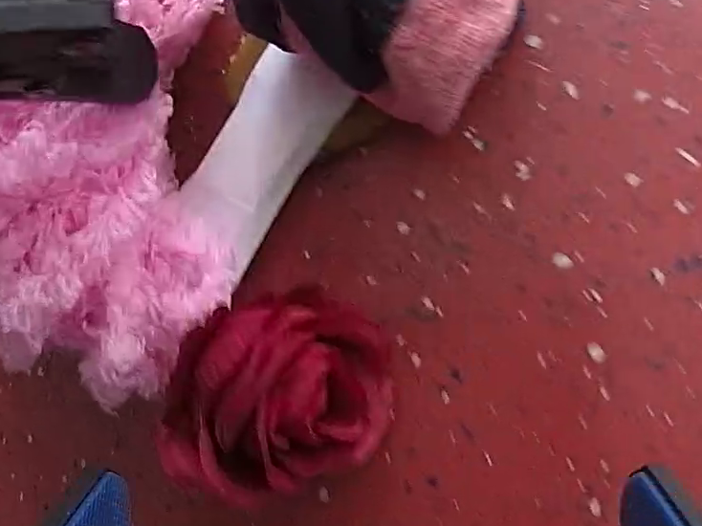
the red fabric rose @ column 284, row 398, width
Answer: 2.1 in.
